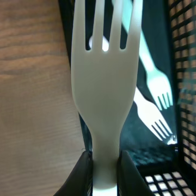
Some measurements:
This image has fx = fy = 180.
Report the depth value at the teal fork at pixel (155,81). Roughly is fine. Tell me briefly.
Close to 228 mm.
What's the distance to pixel (43,147) from the camera position? Roughly is fine. Tell me briefly.
247 mm, roughly.
Tell me the distance from the viewpoint to the black tray at pixel (194,109). Roughly is fine. Answer in a sentence.
The camera is 191 mm from the black tray at pixel (194,109).
Tell me the distance from the viewpoint to pixel (5,108). Roughly is fine. Answer in a sentence.
The camera is 239 mm from pixel (5,108).
is the camera less than 100 mm away from pixel (21,33)
no
What's the distance from my viewpoint to pixel (58,35)? Roughly is fine. Tell me briefly.
225 mm.
If I'm looking through this camera, how far away is pixel (110,181)? Roughly is fine. Tell me briefly.
Roughly 84 mm.
